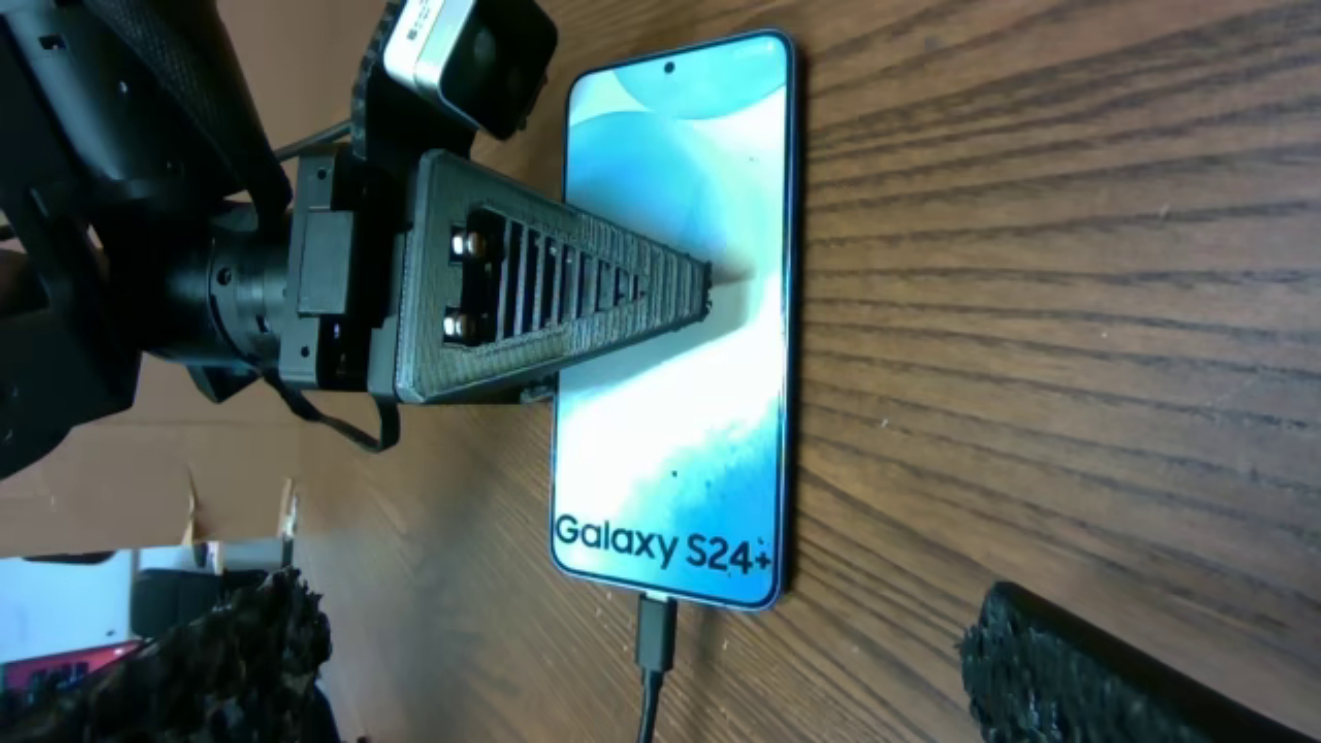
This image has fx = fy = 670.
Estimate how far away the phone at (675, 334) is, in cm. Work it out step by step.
Physical span ~ 16.2 cm
Opposite edges: (666, 594), (687, 47)
Span in the image = sqrt((687 - 666)**2 + (594 - 47)**2) = 547 px
Distance from the camera = focal length * physical span / span in the image = 670 * 16.2 / 547 = 19.8 cm
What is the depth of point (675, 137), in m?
0.201
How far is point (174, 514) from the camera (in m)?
0.772
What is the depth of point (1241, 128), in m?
0.108
